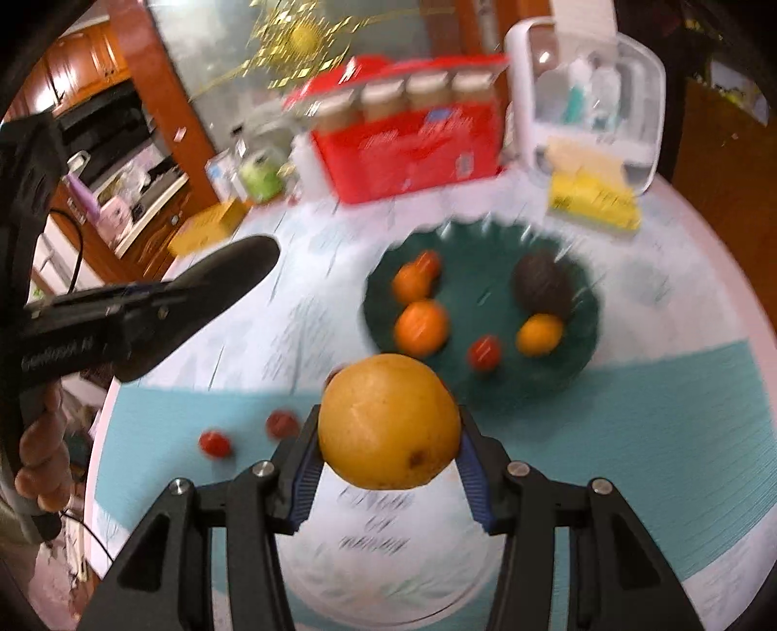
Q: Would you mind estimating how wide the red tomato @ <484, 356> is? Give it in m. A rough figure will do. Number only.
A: 0.03
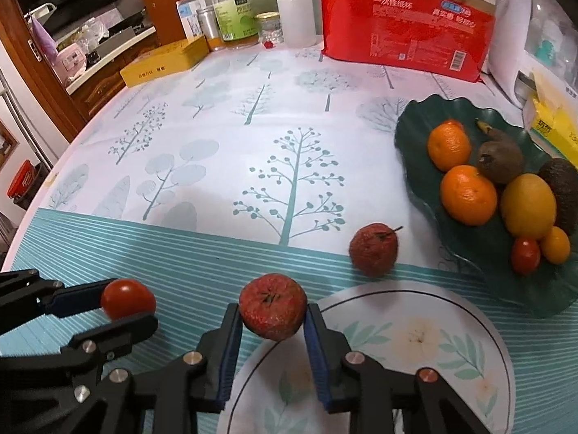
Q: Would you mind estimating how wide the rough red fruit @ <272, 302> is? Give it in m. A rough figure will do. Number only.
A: 0.03
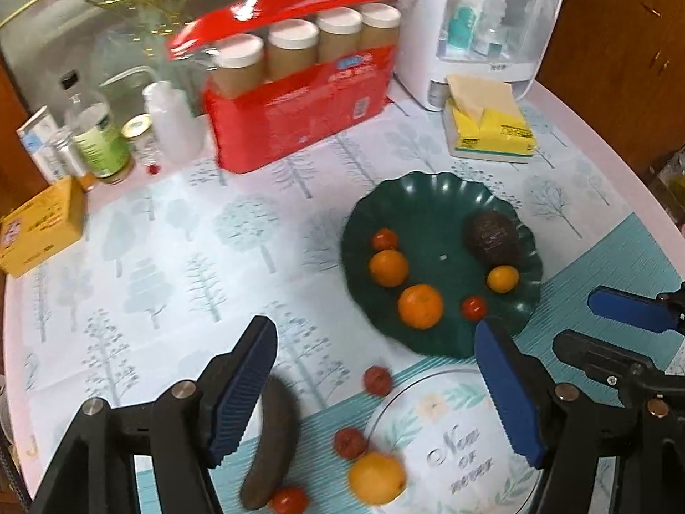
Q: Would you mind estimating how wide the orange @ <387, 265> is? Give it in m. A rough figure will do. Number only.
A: 0.04
